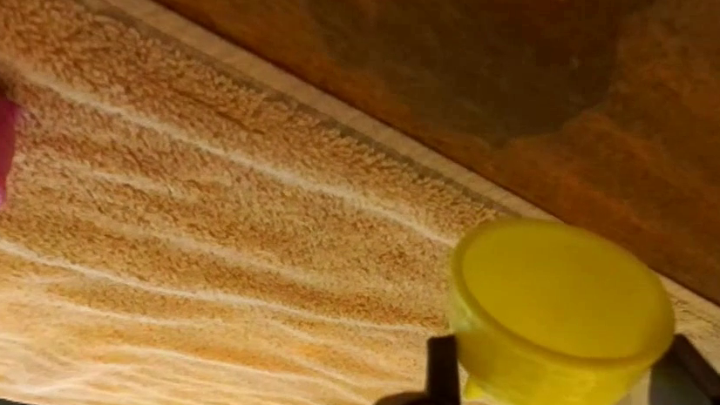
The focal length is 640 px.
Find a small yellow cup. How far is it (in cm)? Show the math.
Position in the image: (564, 300)
Edge pixels: (449, 282), (653, 364)
Apparent size = sqrt((653 - 449)**2 + (364 - 282)**2) = 220 px
Physical size ~ 5.1 cm
Depth = focal length * physical size / apparent size = 640 * 5.1 / 220 = 14.8 cm
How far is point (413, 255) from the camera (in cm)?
27.9
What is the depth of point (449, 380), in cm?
13.9
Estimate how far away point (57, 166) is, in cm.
23.5
